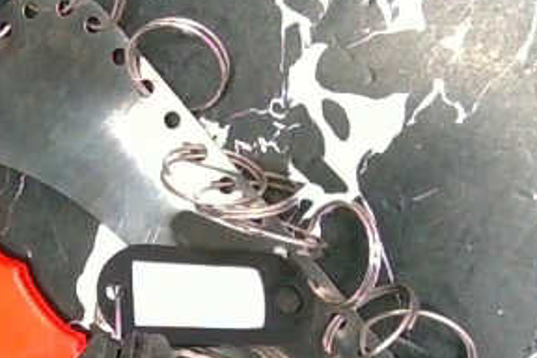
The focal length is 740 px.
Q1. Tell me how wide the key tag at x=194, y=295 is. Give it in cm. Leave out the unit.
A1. 2.0

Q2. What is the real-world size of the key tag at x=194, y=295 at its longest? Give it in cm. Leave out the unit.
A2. 4.7

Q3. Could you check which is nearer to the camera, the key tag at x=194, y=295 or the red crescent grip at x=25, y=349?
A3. key tag

